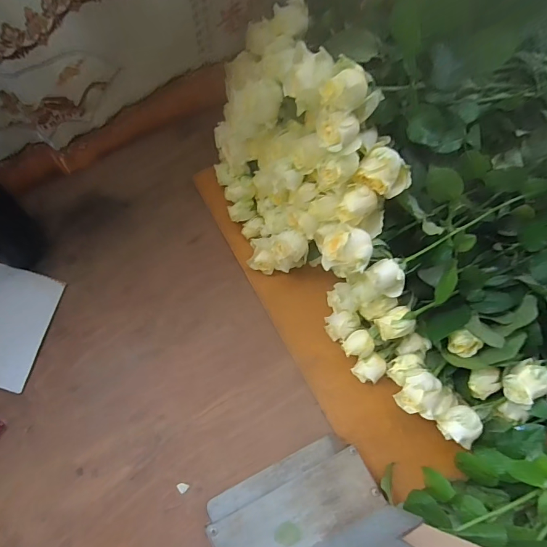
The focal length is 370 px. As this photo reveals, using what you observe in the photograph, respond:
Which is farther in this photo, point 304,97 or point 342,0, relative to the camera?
point 342,0

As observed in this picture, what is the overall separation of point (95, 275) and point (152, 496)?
1.092ft

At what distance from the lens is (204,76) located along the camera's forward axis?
62.7cm

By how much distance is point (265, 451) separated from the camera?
0.476m

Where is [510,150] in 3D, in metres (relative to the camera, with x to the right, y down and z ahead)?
(0.290, -0.146, 0.554)

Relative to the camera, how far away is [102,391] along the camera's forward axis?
0.471 meters

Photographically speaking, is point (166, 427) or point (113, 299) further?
point (113, 299)

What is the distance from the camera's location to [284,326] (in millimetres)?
547

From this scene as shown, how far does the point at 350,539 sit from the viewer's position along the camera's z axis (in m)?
0.395

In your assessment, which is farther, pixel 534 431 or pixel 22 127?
pixel 22 127

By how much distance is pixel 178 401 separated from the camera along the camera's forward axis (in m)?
0.485

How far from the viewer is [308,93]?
419mm

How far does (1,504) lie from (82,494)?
0.108 metres

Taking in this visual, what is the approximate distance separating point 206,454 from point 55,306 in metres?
0.311

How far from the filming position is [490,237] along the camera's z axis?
0.539 m

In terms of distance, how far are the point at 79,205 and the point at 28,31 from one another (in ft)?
0.739

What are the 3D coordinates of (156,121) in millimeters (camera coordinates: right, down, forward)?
(-202, -246, 640)

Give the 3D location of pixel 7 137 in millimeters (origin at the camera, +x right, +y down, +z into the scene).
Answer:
(-393, -197, 527)

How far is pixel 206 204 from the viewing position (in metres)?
0.601

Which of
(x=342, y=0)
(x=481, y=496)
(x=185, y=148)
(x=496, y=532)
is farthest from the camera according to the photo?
(x=185, y=148)

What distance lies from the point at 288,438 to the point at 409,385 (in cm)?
16.9

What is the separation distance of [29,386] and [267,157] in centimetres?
45.4

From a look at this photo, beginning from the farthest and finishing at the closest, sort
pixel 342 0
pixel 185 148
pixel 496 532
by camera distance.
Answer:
1. pixel 185 148
2. pixel 342 0
3. pixel 496 532
